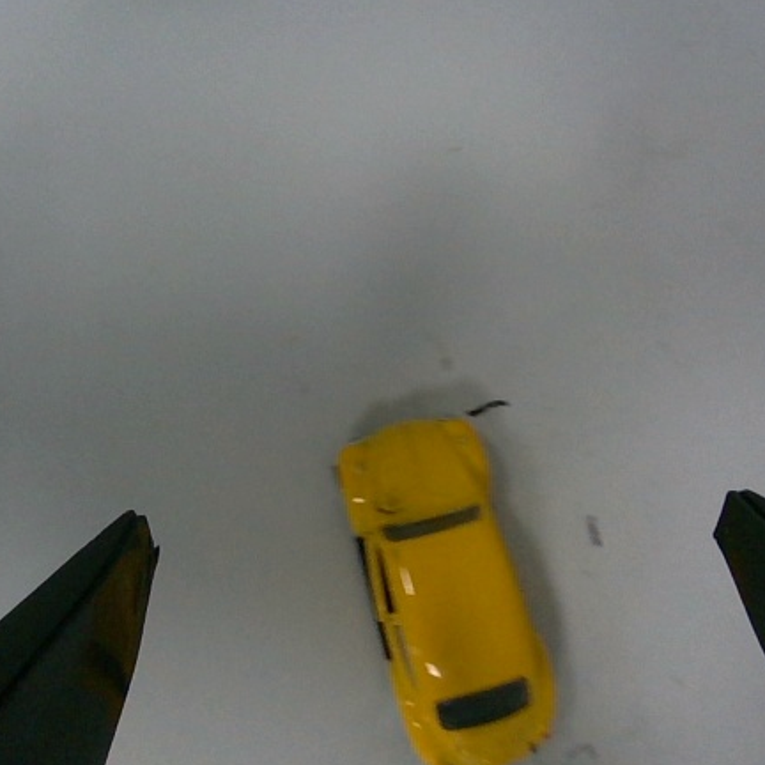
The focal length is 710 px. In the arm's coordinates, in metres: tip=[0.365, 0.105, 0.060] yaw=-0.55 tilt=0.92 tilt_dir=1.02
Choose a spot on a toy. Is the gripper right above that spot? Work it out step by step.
Toy: pixel (441, 590)
Where the gripper would land: (372, 586)
Error right in the image ≈ 0.019 m
Error up in the image ≈ -0.002 m
Image right, in the arm's axes = (cos(yaw), sin(yaw)) = (cos(-0.55), sin(-0.55)) = (0.853, -0.523)
Image up, in the arm's axes = (-sin(yaw), cos(yaw)) = (0.523, 0.853)
Move = error right × image right + error up × image up = 0.019 × (0.853, -0.523) + (-0.002) × (0.523, 0.853) = (0.015, -0.012) m
Target = tip + move = (0.365, 0.105) + (0.015, -0.012) = (0.380, 0.093) m
Distance to move = √(0.015² + (-0.012)²) = 0.019 m
Lined up (within 0.02 m)? 0.019 < 0.02, so yes
